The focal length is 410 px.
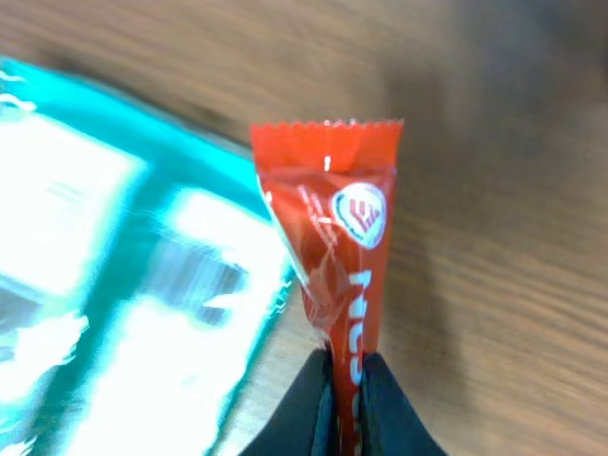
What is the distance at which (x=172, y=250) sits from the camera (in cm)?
17.7

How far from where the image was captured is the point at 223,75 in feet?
0.63

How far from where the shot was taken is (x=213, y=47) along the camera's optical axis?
0.633ft

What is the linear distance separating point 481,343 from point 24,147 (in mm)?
214

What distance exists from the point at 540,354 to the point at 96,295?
7.54 inches

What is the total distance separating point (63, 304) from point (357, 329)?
0.496 ft

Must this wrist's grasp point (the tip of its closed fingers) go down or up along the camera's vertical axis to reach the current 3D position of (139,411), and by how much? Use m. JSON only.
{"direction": "down", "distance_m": 0.043}

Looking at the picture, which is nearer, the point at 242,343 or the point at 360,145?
the point at 360,145

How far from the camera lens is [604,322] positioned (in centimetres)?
16.7

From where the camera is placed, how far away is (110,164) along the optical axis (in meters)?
0.18

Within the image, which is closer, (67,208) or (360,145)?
(360,145)

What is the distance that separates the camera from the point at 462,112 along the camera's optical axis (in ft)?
0.58

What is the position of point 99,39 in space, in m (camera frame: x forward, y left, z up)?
(0.200, 0.094, 0.087)

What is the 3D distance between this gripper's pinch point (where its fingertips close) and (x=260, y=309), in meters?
0.08

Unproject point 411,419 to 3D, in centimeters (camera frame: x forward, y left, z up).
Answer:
(6.2, -1.7, -3.0)

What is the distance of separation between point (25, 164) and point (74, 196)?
2.5 centimetres

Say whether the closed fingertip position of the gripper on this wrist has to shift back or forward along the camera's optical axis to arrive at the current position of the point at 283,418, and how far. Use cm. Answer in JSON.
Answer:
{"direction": "back", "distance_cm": 3.1}

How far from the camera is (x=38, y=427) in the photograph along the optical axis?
0.597 feet

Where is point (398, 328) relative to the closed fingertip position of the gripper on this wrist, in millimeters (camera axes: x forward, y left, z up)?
(84, -33, -11)

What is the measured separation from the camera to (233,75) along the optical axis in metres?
0.19

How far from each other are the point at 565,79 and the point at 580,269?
86 millimetres

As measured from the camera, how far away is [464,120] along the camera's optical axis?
17.8 centimetres

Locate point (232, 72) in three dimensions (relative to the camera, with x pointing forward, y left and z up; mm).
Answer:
(192, 32, 71)

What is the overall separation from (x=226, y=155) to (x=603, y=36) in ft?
0.58
